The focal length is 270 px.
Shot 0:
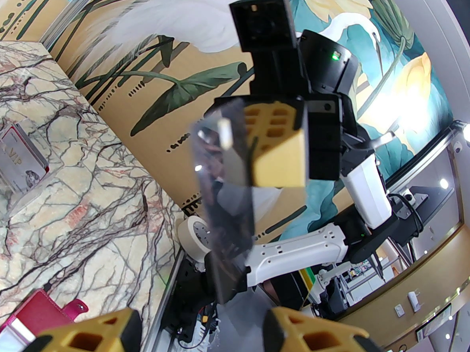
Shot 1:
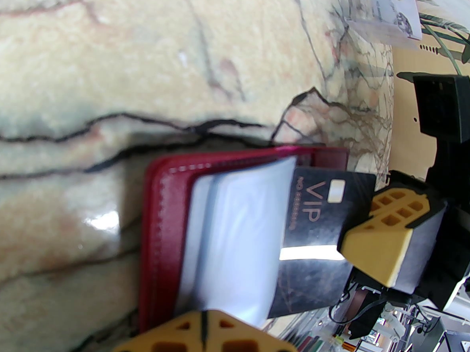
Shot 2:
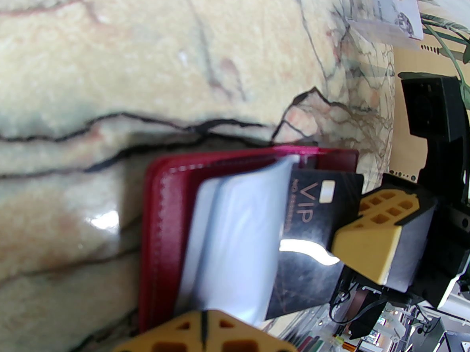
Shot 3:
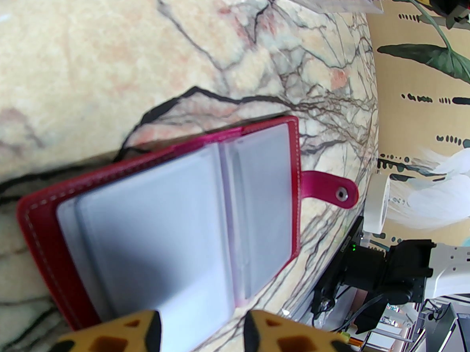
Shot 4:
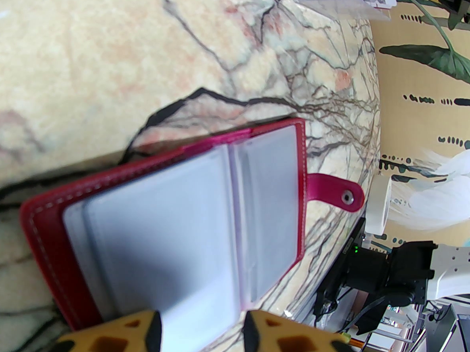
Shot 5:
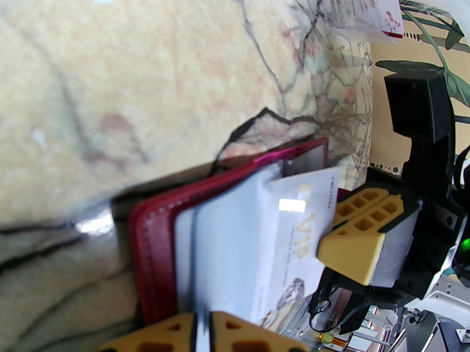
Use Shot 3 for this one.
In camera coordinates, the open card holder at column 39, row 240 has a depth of 0.063 meters.
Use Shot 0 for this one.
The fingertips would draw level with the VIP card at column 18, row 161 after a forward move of 0.229 meters.
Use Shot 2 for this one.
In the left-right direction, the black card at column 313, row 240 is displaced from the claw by 0.063 meters right.
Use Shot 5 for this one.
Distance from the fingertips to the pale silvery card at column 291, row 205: 0.067 meters.
